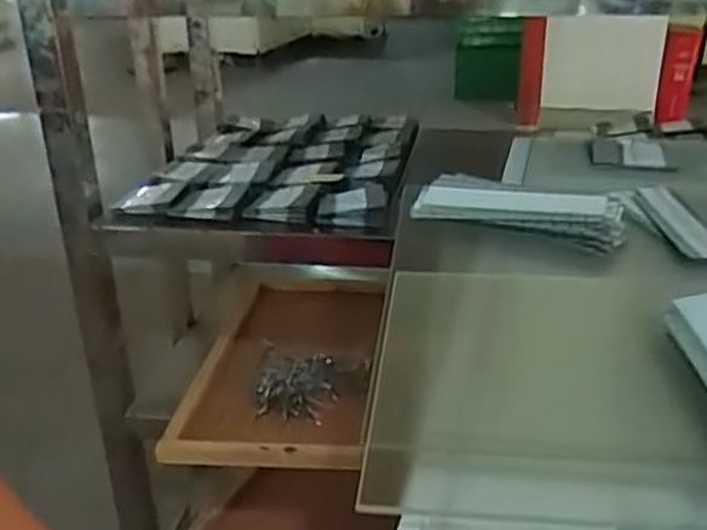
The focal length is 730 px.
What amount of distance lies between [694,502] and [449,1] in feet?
2.431

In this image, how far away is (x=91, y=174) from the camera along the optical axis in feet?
3.030

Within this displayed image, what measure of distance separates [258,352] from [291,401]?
0.492ft

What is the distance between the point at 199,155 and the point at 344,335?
39.9cm

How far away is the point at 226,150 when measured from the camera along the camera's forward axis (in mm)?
1091

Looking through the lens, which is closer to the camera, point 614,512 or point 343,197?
point 614,512

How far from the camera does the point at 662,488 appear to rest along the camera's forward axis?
0.287 m

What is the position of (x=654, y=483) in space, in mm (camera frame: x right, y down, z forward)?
(119, 87, 289)

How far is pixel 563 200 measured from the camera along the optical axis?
0.504 meters

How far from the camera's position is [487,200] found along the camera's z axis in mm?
533

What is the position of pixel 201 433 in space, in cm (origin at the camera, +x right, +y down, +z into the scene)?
(-19.3, 21.4, 93.2)

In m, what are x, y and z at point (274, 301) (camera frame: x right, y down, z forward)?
(-0.141, 0.066, 1.307)

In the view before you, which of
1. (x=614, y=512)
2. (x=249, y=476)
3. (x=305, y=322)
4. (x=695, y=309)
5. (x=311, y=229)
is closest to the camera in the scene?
(x=614, y=512)

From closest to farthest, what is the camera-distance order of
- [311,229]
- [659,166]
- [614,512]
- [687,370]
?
[614,512] < [687,370] < [659,166] < [311,229]

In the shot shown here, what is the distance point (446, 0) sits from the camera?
894mm

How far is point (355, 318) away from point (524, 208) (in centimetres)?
76.1

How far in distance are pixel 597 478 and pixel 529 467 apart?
0.089 feet

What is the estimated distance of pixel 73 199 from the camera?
86.6cm

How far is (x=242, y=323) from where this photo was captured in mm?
1335

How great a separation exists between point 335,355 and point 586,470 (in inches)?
31.63

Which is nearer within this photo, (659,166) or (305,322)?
(659,166)

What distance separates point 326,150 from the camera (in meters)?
1.084

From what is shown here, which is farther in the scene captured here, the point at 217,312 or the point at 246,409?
the point at 217,312
